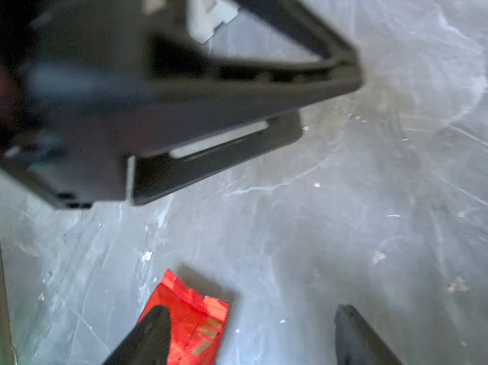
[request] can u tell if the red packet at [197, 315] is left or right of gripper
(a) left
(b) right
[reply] (a) left
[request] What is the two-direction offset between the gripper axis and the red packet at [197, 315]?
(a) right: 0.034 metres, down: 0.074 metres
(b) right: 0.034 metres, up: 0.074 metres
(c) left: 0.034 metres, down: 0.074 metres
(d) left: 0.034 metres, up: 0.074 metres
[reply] (c) left: 0.034 metres, down: 0.074 metres
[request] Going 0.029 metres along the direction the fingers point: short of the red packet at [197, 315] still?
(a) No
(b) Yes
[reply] (b) Yes
